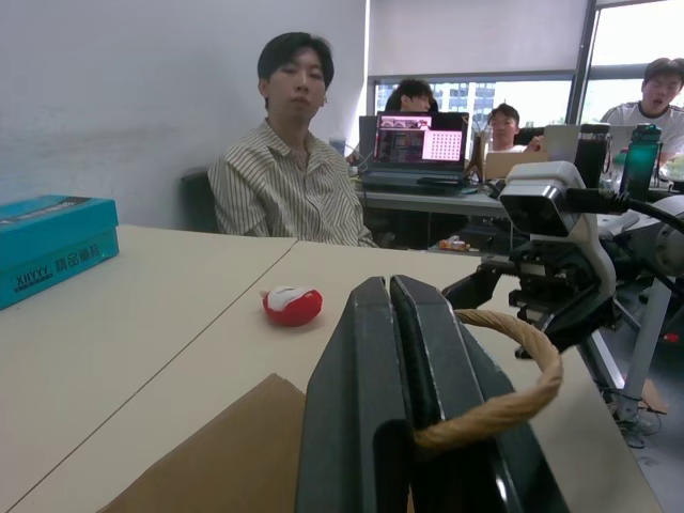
**Estimate how far pixel (588,284) lies from pixel (55,495) in the physical scene.**
about 37.4 centimeters

**In terms of depth, which comes first from the camera: pixel (55,495) or pixel (475,171)?**
pixel (55,495)

**Any idea how far pixel (418,313) is from pixel (226,197)?**
about 98.0 centimeters

**For this image, determine the depth of pixel (588,284).**
about 28.0 centimeters

**Answer this for the image: pixel (418,313) closer to the camera than pixel (226,197)?**
yep

**How much distance lies between pixel (604,267) and pixel (475,171), point to point?**
about 110.2 centimeters

**Compute the depth of pixel (604,267) in camera coordinates.**
about 27.7 centimeters

